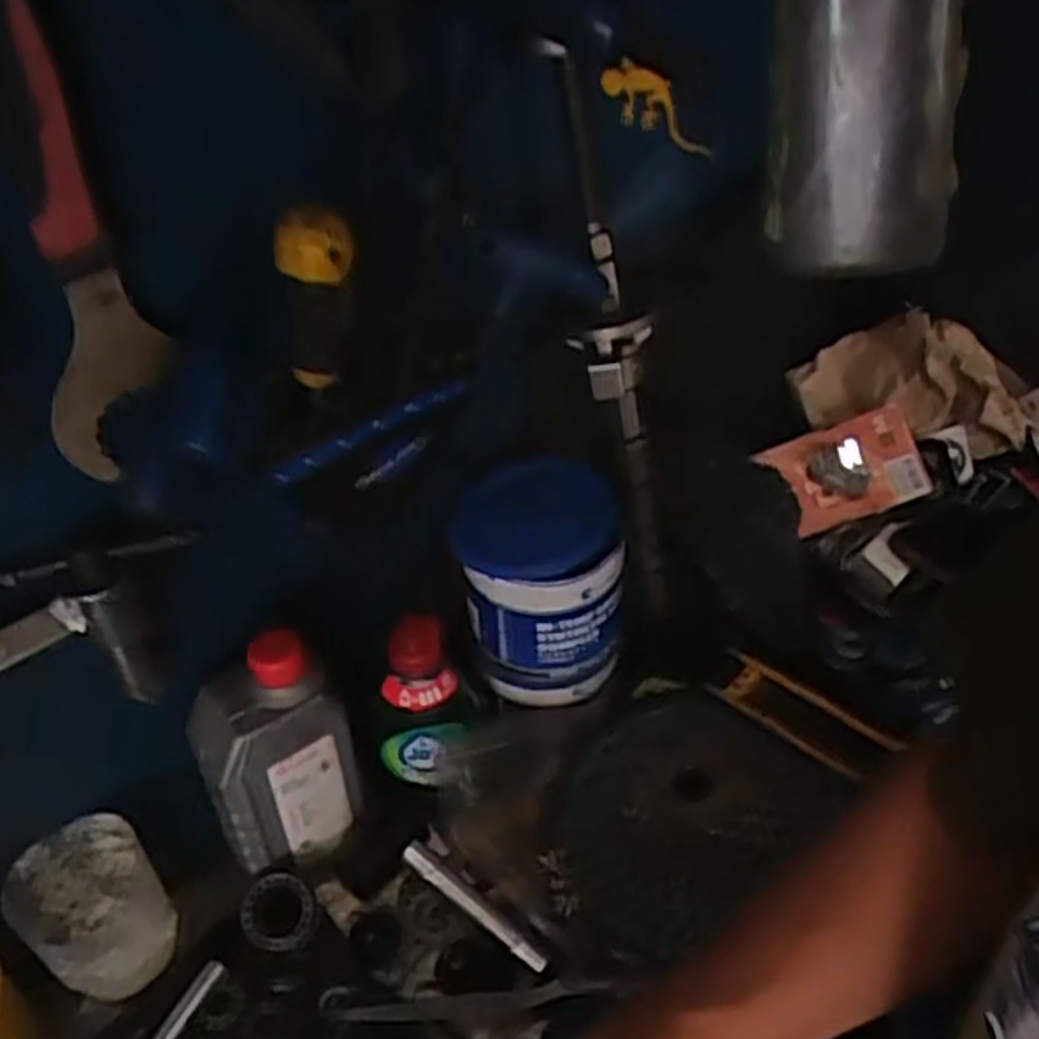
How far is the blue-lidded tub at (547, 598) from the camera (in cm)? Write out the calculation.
Edges: (539, 459), (539, 706)
Physical size ≈ 15.8 cm
Size in the image = 706 - 459 = 247 px
Focal length ≈ 1000 px
Distance = focal length · physical size / size in the image = 1000 · 15.8 / 247 = 64.0 cm
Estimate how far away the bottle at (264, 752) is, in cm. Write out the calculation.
Edges: (252, 640), (332, 850)
Physical size ≈ 13.2 cm
Size in the image = √((332 - 252)² + (850 - 640)²) = 225 px
Distance = focal length · physical size / size in the image = 1000 · 13.2 / 225 = 58.7 cm
